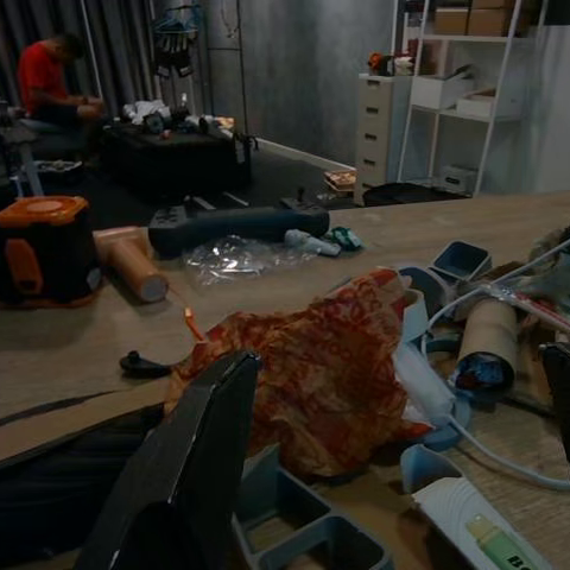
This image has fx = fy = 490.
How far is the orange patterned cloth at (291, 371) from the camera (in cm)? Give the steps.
Actual size ≈ 10.2 cm
Edge pixels: (274, 314), (323, 475)
Size in pixels = √((323 - 274)² + (475 - 314)²) = 168 px
Distance = focal length · actual size / size in pixels = 490 · 10.2 / 168 = 29.8 cm
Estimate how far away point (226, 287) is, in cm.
47.5
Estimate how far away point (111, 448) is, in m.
0.242
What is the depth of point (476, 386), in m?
0.332
